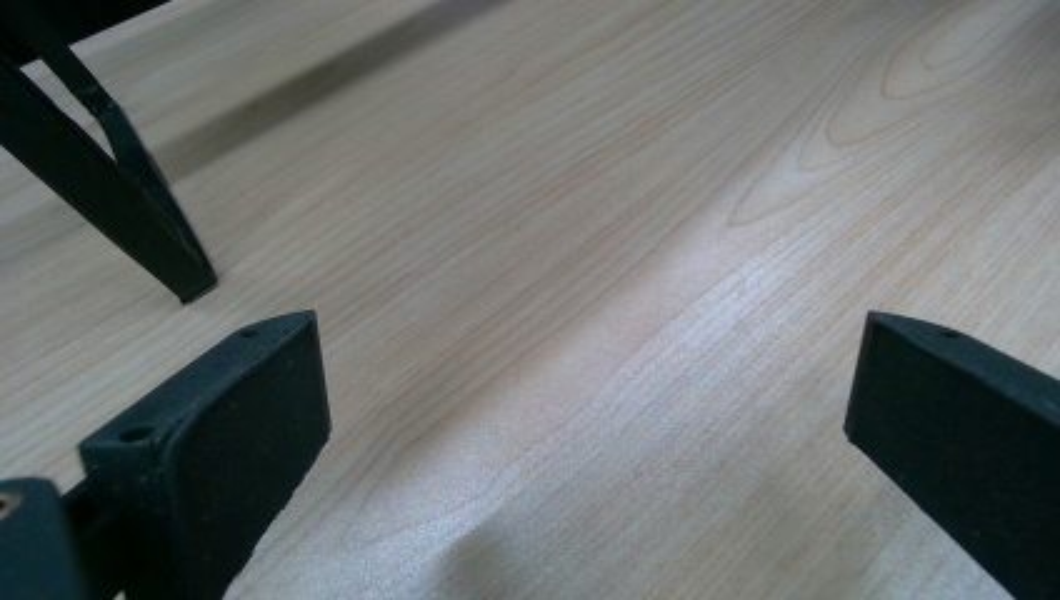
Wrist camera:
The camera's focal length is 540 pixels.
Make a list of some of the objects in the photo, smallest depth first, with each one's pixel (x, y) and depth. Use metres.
- black metal stand: [178, 493]; 0.068 m
- black metal stand: [968, 431]; 0.076 m
- black metal stand: [126, 196]; 0.150 m

